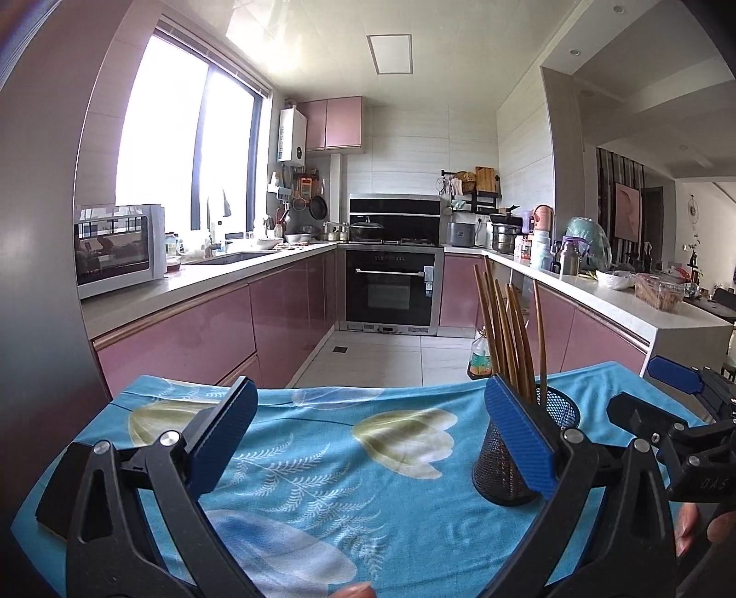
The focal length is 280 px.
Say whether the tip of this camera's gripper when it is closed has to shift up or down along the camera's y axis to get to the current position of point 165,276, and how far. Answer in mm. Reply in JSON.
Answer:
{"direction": "up", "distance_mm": 110}

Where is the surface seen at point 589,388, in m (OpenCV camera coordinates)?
(0.386, 0.160, 0.368)

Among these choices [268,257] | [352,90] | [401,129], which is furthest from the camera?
[401,129]

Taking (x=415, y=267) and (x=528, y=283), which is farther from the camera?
(x=415, y=267)

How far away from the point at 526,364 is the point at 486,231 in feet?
8.41

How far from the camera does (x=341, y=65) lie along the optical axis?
1714 mm

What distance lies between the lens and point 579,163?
135.5 cm

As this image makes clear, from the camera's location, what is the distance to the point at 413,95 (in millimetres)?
2252

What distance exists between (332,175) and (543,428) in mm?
3017

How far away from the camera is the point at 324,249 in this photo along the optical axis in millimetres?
2047

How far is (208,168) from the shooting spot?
159.3 cm

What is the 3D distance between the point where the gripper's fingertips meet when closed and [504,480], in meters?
0.19

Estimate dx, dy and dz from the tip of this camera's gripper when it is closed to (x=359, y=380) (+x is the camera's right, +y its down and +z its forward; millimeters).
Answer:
(-69, 506, 1663)

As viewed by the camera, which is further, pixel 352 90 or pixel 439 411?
pixel 352 90

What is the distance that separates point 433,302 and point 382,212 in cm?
104.4

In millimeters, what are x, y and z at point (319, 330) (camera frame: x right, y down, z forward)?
(-390, 248, 2110)

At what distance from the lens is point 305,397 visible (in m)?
0.38

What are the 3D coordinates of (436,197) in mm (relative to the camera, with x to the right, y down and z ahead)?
(654, -996, 2651)

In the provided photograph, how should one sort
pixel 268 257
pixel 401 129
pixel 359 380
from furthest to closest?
pixel 401 129 > pixel 359 380 > pixel 268 257

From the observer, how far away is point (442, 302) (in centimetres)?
242.0

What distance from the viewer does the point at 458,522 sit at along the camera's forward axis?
187mm

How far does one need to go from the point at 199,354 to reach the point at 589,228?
6.440 ft

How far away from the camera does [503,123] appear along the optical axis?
2.23 metres

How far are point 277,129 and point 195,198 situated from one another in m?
1.17

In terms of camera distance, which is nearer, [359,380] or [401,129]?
[359,380]

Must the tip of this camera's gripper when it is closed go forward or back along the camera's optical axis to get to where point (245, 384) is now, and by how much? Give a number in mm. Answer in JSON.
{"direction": "back", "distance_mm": 27}

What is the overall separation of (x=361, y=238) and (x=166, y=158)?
5.904 ft
